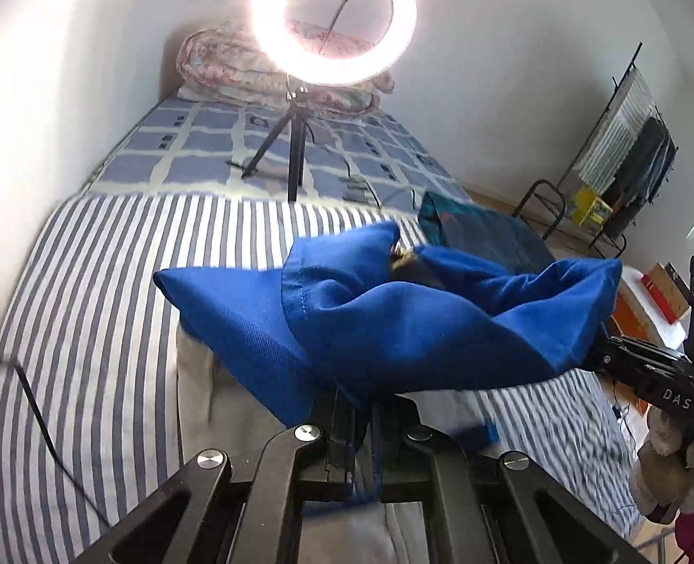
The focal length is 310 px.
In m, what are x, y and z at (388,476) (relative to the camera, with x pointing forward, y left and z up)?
(0.063, -0.009, -0.046)

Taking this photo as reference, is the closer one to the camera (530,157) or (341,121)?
(341,121)

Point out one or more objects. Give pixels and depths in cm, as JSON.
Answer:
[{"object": "striped sheet", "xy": [100, 296], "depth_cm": 29.9}, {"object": "tripod", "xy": [299, 138], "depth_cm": 52.9}, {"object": "clothes rack", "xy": [615, 173], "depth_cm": 170.2}]

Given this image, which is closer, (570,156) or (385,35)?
(385,35)

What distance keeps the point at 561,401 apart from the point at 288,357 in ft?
1.769

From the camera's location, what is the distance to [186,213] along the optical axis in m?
0.450

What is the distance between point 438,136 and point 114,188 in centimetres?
181.6

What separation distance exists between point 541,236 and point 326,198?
2012mm

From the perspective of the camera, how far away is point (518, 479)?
0.171 ft

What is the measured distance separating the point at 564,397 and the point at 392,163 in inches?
32.54

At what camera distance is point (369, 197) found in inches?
27.97

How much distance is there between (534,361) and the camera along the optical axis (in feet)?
0.258

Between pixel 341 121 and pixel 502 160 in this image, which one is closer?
pixel 341 121

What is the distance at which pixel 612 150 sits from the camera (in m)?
1.493

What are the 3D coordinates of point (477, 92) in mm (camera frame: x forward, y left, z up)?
(1549, -788, 1184)

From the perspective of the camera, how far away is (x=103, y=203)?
1.290ft

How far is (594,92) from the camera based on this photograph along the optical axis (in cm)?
148.4

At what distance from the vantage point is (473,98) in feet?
5.178
